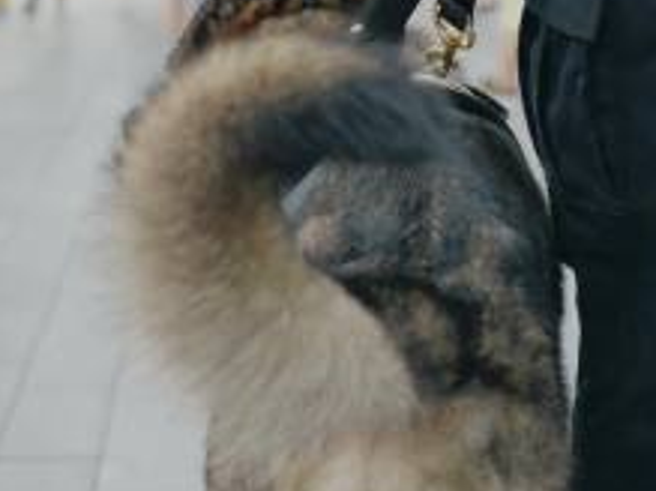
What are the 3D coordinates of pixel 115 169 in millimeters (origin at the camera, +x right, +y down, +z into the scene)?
(-221, -80, 2533)

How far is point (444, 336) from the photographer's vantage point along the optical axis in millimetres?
2451

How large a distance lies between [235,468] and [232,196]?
320 mm

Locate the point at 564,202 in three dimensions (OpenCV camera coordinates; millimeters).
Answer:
(263, -48, 2666)

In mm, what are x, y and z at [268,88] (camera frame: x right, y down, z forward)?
(-58, -153, 2345)

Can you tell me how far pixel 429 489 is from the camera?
95.3 inches

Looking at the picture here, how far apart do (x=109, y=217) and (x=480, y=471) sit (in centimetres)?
46

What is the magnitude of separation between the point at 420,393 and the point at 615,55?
0.42 metres

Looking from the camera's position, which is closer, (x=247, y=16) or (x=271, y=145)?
(x=271, y=145)

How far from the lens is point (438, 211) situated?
252 centimetres

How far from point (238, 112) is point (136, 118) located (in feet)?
0.71

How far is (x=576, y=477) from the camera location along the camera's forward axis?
2.82 m

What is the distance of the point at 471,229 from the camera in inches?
99.8

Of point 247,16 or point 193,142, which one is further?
point 247,16

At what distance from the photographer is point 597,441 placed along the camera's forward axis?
9.06 feet

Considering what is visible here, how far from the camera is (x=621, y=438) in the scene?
8.98 ft

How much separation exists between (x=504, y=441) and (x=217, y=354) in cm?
32

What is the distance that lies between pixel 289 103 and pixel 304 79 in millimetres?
33

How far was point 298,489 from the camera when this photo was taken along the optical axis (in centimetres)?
246

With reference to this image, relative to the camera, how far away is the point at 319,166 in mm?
2519
